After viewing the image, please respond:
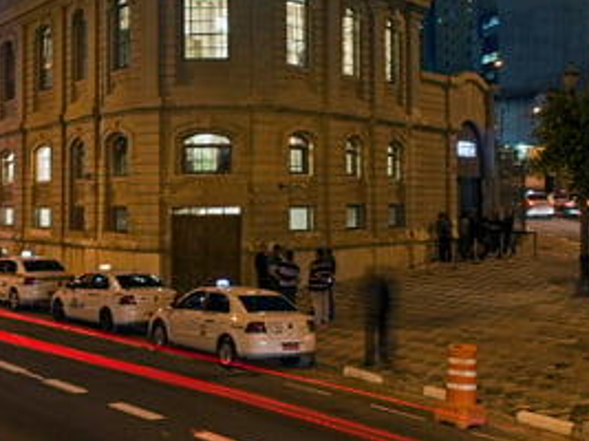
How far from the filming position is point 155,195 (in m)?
28.9

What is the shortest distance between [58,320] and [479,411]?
44.5ft

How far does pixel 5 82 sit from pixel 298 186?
18.3 metres

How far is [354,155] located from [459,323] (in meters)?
11.9

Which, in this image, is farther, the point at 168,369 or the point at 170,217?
the point at 170,217

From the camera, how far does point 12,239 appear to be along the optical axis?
127 feet

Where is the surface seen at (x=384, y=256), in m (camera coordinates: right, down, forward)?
(3.37, 1.35, 34.16)

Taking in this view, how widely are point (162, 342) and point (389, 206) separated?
17.4 meters

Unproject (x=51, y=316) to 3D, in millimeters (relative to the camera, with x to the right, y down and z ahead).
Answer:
(-6746, 2675, 24343)

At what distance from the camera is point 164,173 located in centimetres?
2891

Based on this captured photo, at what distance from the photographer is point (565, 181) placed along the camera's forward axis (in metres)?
18.7

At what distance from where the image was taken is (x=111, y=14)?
30.8 metres

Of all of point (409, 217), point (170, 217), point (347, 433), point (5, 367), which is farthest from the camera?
point (409, 217)

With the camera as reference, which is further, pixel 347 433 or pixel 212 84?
pixel 212 84

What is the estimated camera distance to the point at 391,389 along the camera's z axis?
51.8ft

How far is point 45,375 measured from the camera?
15.7 meters

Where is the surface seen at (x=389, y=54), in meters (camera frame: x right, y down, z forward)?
(3.78, -6.71, 36.02)

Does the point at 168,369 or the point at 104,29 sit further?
the point at 104,29

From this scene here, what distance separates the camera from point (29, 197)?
37.0m

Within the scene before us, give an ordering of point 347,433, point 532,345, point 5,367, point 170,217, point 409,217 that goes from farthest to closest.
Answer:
point 409,217 → point 170,217 → point 532,345 → point 5,367 → point 347,433

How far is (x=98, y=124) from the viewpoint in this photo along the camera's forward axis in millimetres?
31117

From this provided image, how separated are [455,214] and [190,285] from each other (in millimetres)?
15723

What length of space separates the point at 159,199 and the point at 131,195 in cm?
137
